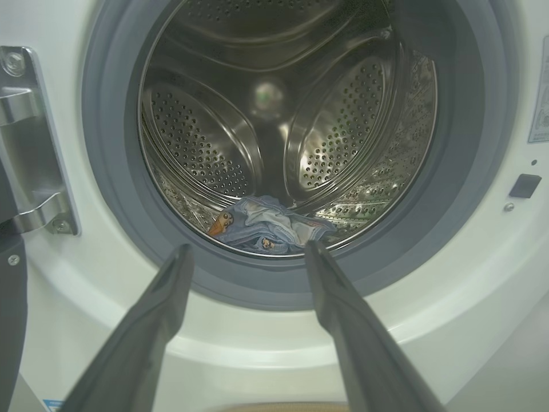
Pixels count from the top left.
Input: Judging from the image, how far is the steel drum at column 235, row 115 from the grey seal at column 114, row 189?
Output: Going straight from the steel drum at column 235, row 115 to the grey seal at column 114, row 189 covers 14.9 inches.
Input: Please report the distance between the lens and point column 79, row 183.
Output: The distance between the camera and point column 79, row 183 comes out to 8.4 inches.
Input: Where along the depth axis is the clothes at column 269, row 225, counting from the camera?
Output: Looking through the camera, the clothes at column 269, row 225 are about 15.6 inches away.
